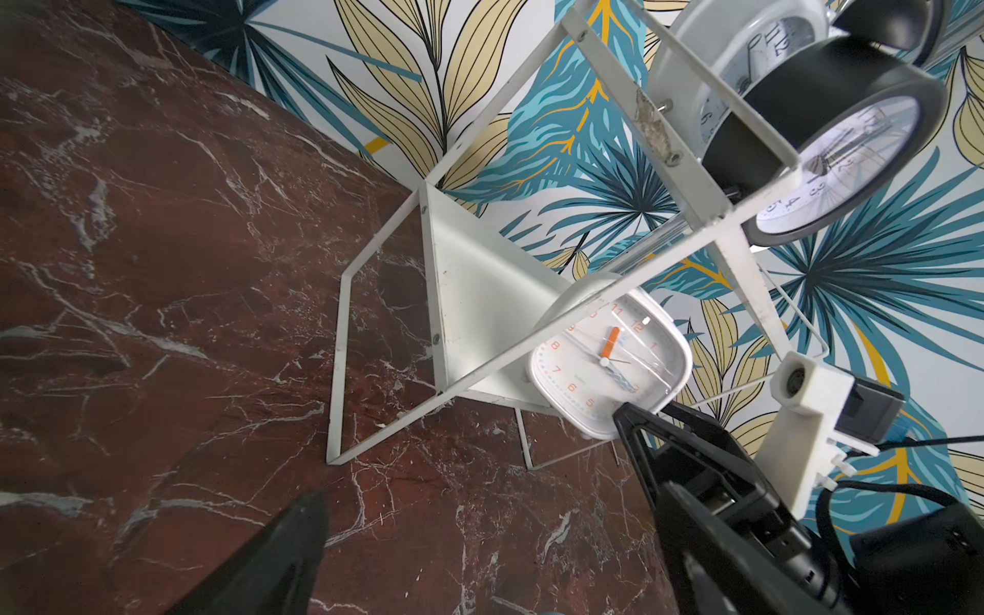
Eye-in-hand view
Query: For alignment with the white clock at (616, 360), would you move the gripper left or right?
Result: Right
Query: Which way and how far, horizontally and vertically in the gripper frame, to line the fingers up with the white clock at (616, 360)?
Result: Right 8.3 centimeters; down 4.4 centimeters
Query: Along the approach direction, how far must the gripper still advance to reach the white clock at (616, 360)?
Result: 12.5 centimeters
